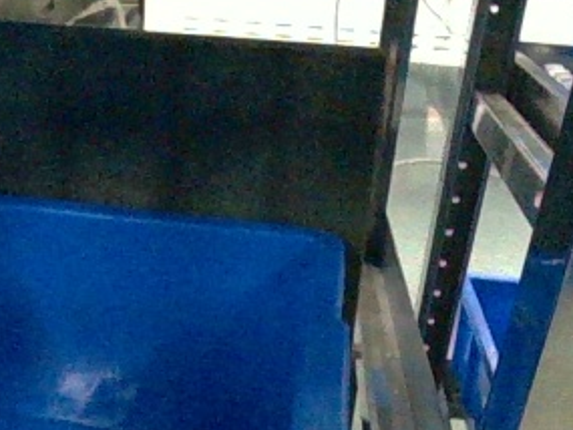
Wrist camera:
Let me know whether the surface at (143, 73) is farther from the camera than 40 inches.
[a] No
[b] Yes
[a] No
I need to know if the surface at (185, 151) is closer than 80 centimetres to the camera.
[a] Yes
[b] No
[a] Yes
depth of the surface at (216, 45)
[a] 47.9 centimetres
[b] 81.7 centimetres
[a] 47.9 centimetres
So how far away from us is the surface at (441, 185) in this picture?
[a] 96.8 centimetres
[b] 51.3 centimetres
[a] 96.8 centimetres
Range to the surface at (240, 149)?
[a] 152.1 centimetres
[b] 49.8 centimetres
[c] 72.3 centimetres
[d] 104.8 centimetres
[b] 49.8 centimetres
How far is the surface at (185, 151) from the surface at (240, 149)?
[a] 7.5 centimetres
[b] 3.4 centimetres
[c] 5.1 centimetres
[b] 3.4 centimetres
